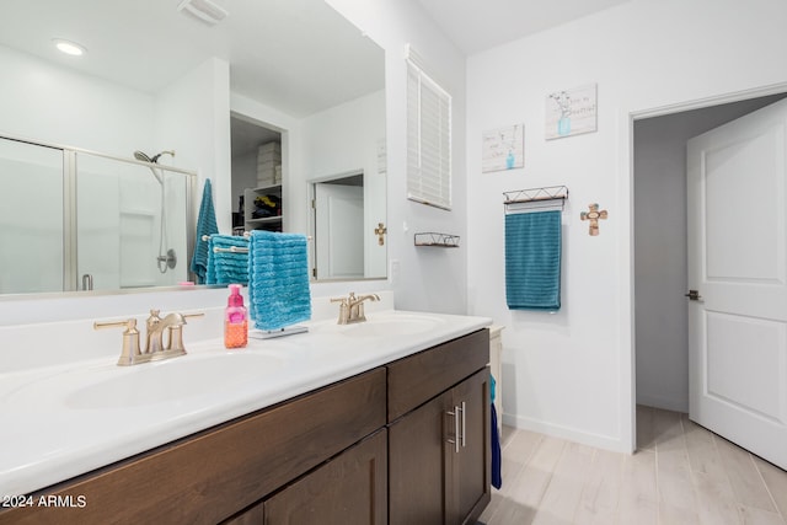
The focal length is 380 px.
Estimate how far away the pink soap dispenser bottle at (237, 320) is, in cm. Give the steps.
Endpoints: (236, 284), (235, 348)
Actual span ≈ 17.6 cm
Span in the image = √((236 − 235)² + (348 − 284)²) = 64 px
Depth = focal length × actual span / span in the image = 380 × 17.6 / 64 = 104.5 cm
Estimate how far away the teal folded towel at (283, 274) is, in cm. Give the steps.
Endpoints: (276, 232), (281, 330)
Actual span ≈ 30.8 cm
Span in the image = √((281 − 276)² + (330 − 232)²) = 98 px
Depth = focal length × actual span / span in the image = 380 × 30.8 / 98 = 119.4 cm
